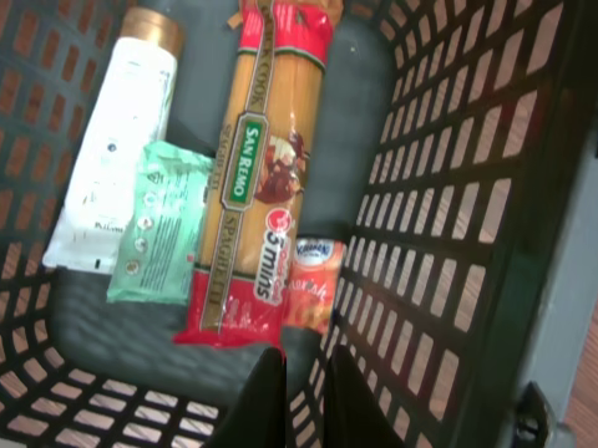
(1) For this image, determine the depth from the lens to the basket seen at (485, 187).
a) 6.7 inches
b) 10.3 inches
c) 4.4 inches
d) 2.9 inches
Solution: a
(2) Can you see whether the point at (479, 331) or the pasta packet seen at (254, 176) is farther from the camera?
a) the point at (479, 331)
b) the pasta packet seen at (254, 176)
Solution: b
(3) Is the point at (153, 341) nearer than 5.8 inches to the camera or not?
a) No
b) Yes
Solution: a
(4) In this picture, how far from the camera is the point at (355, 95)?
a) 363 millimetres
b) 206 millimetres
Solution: a
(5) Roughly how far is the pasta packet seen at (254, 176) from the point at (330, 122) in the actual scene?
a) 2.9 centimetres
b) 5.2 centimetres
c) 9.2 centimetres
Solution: c
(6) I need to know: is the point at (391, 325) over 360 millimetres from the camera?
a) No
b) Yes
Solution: a
